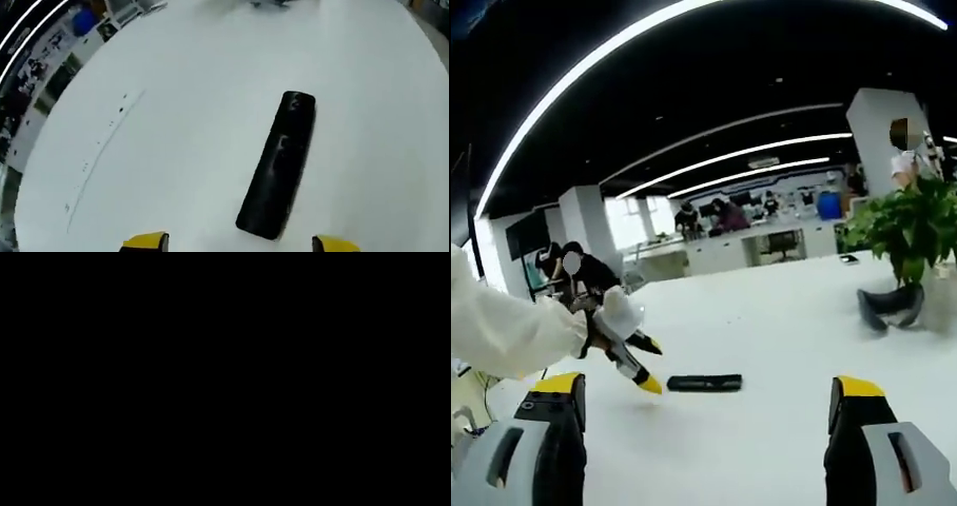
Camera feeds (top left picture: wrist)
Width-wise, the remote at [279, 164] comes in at 4.1 cm.
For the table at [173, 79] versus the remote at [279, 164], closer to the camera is the remote.
